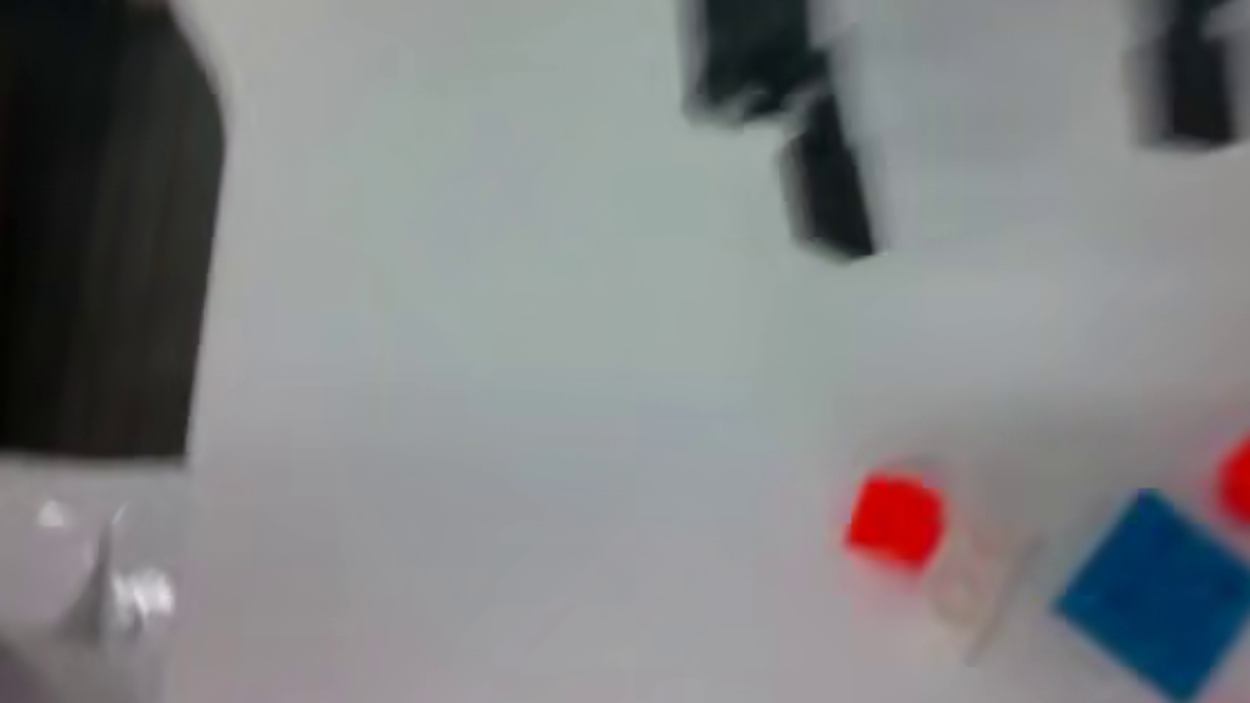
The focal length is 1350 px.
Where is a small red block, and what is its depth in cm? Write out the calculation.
Pixel: (897, 525)
Edges: (859, 503), (942, 536)
Size in pixels = sqrt((942 - 859)**2 + (536 - 503)**2) = 89 px
Actual size ~ 1.8 cm
Depth = focal length * actual size / size in pixels = 1350 * 1.8 / 89 = 27.3 cm
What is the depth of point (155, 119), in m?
1.212
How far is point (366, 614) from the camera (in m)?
0.294
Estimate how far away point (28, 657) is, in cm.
73.4
